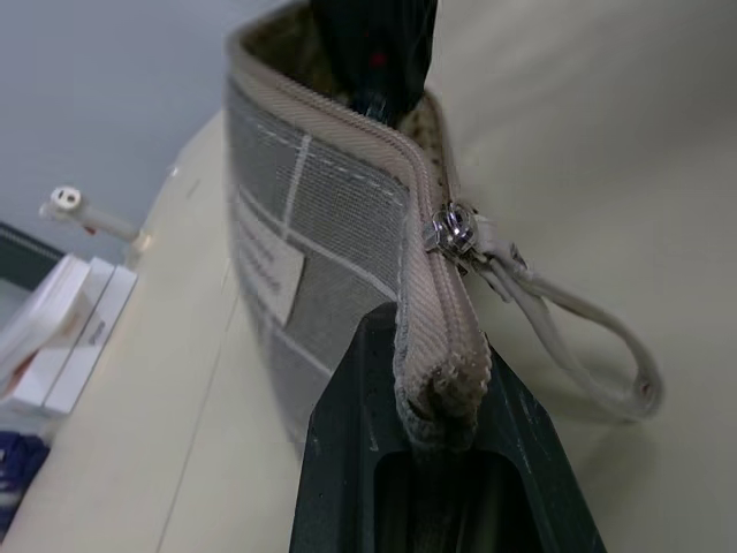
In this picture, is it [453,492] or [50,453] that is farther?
[50,453]

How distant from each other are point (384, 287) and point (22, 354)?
0.536 metres

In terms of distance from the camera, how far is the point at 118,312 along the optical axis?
0.542 meters

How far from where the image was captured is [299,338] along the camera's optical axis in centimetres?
15.0

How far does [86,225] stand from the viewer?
1.930 feet

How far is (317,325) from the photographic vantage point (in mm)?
134

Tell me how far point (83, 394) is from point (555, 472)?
54.4 cm

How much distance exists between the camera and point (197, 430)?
26.4cm

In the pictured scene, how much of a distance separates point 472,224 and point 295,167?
61mm

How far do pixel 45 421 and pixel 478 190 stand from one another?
545 millimetres

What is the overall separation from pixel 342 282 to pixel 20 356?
1.722ft

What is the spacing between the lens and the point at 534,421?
63 millimetres

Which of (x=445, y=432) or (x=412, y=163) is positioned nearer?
(x=445, y=432)

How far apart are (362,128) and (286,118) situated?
31mm

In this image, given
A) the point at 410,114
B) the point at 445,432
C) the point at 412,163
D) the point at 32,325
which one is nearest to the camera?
the point at 445,432

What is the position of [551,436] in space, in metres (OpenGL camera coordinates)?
(0.025, -0.021, -0.061)

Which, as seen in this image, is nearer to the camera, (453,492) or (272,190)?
(453,492)

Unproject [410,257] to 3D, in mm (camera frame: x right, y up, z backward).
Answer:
(7, 4, -77)

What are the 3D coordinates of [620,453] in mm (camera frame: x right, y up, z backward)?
(55, -37, -97)

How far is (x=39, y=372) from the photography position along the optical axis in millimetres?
470

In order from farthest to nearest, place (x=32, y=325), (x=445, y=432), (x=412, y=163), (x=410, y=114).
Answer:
(x=32, y=325) > (x=410, y=114) > (x=412, y=163) > (x=445, y=432)

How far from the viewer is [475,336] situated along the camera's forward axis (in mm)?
62

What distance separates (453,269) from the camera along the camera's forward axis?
0.244 feet
